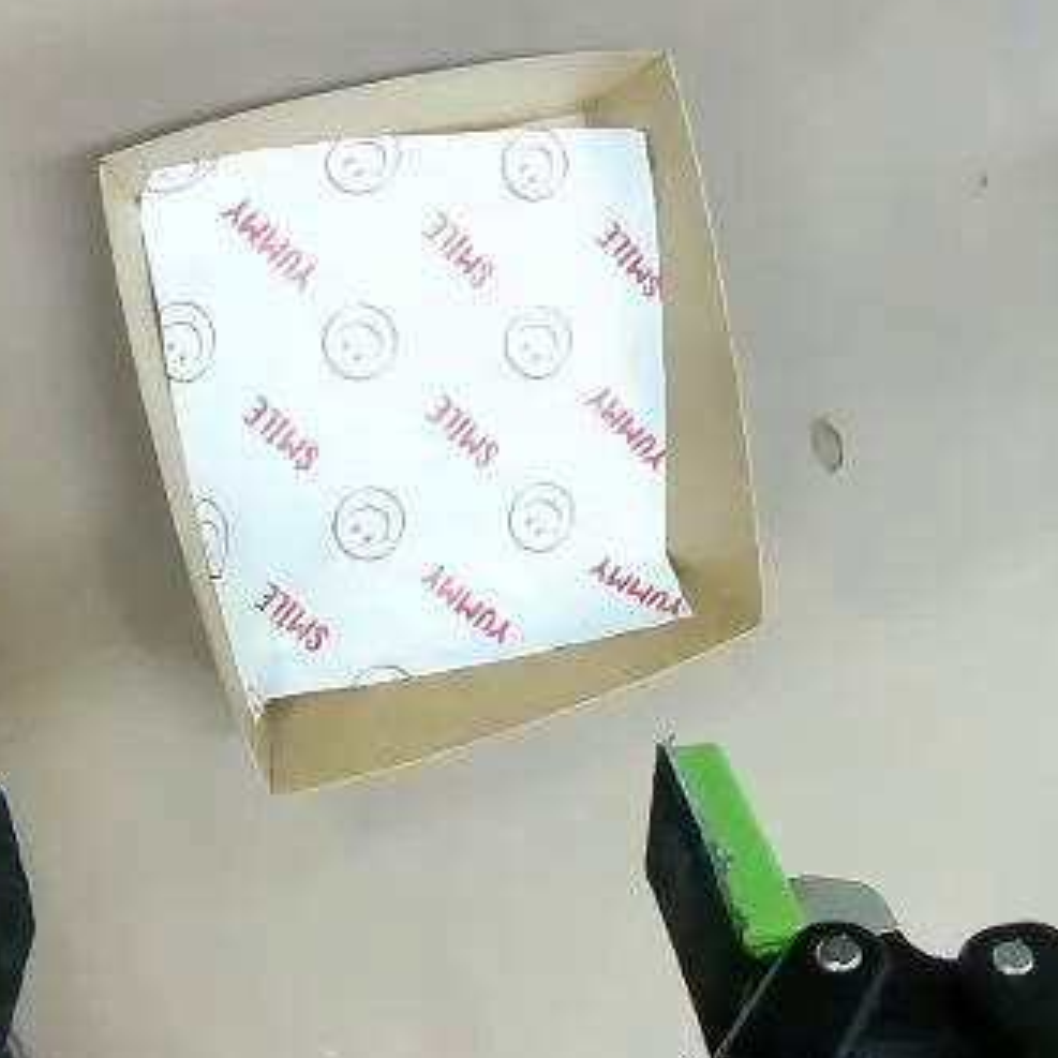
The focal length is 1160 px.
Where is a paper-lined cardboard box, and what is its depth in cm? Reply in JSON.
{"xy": [435, 461], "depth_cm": 27.9}
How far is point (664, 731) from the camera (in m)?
0.307
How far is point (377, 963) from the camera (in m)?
0.295
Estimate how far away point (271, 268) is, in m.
0.261
